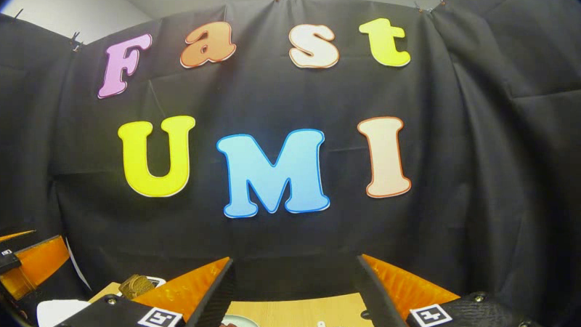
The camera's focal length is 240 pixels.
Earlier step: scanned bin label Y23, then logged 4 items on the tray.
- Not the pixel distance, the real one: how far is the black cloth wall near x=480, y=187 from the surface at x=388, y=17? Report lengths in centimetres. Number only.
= 97.9
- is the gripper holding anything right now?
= No, nothing between the fingers
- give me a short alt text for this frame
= Colorful "Fast UMI" letters on black cloth
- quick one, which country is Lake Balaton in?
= Lake Balaton is in Hungary.
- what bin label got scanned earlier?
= Y23
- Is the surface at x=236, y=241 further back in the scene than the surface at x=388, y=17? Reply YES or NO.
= NO
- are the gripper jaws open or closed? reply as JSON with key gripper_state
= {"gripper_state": "open"}
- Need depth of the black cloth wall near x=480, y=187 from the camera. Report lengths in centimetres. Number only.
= 64.1
